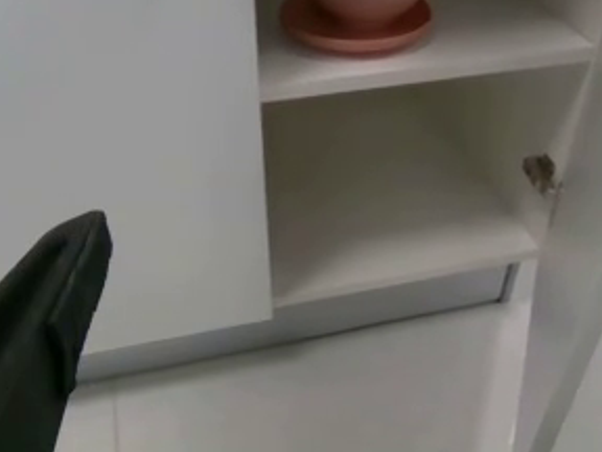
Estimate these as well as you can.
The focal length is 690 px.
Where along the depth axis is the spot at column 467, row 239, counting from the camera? 90.4 cm.
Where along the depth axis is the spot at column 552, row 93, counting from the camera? 80.4 cm.
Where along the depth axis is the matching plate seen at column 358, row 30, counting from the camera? 72.9 cm.
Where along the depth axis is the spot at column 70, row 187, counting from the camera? 66.2 cm.
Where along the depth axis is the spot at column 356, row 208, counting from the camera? 95.0 cm.
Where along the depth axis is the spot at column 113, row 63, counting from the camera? 60.3 cm.
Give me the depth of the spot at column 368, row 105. 111.1 cm.
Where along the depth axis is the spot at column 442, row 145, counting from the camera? 104.2 cm.
